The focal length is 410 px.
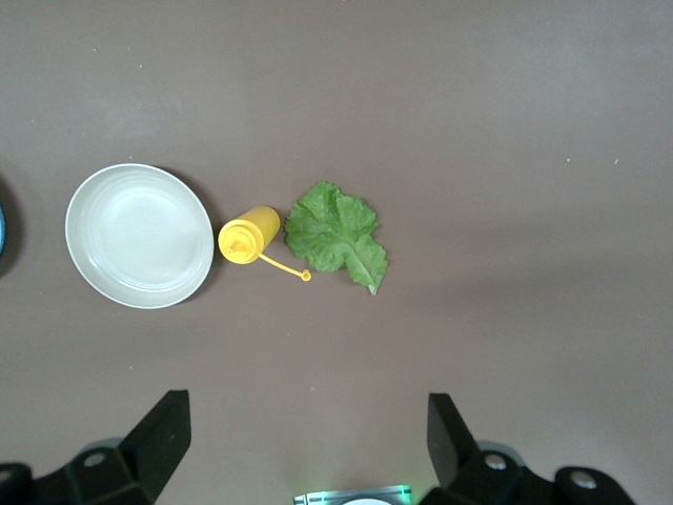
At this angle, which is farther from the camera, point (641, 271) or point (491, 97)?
point (641, 271)

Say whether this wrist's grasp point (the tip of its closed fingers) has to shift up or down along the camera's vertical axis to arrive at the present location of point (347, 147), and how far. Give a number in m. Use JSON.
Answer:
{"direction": "up", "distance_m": 0.199}

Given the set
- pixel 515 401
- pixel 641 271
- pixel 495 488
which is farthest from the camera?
pixel 515 401

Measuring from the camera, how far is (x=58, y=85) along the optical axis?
0.514m

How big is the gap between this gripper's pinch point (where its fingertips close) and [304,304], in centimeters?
42.6

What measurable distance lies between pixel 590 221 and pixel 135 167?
611 millimetres

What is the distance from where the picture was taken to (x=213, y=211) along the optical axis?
55.4cm

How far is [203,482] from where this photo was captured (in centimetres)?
66.5

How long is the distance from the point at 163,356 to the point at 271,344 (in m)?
0.165

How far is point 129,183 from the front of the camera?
533 mm

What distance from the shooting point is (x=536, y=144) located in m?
0.531

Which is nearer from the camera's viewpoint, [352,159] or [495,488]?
[495,488]

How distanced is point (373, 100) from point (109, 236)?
15.69 inches

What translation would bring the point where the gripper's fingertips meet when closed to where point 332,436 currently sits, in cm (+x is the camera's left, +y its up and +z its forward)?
(-0.1, -22.9, 48.0)

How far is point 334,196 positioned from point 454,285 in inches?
8.40

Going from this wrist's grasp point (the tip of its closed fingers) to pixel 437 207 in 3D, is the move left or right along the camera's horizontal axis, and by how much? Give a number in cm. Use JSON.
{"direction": "right", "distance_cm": 14.5}

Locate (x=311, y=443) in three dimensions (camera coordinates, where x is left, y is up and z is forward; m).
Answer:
(0.044, -0.302, 0.647)

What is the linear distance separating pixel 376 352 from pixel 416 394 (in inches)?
3.71

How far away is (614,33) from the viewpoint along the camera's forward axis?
1.635 feet

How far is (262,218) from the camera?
1.556ft

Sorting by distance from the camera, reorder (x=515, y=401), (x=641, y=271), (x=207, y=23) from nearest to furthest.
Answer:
(x=207, y=23), (x=641, y=271), (x=515, y=401)

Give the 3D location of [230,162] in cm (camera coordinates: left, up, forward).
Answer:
(14.3, 12.1, 53.7)

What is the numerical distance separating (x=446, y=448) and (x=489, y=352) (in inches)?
20.86

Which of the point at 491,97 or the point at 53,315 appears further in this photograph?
the point at 53,315

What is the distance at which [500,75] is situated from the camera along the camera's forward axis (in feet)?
1.673

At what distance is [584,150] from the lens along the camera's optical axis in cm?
53.3

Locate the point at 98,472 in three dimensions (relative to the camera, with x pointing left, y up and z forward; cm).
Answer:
(6.0, -5.4, 10.0)
